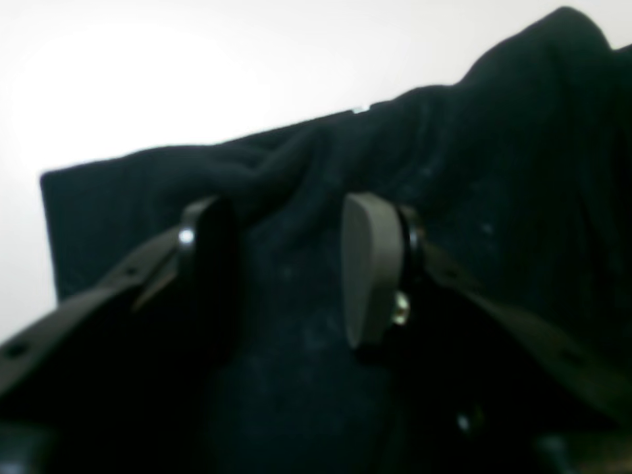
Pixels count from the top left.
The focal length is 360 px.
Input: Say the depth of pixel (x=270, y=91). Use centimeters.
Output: 17.2 cm
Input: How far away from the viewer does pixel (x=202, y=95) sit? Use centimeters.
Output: 16.4 cm
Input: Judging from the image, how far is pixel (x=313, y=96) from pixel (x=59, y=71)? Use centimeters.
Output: 11.6 cm
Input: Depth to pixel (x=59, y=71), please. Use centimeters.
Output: 15.1 cm
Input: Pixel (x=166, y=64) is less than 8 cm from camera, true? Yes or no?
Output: no
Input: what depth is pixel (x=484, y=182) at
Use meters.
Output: 0.146 m
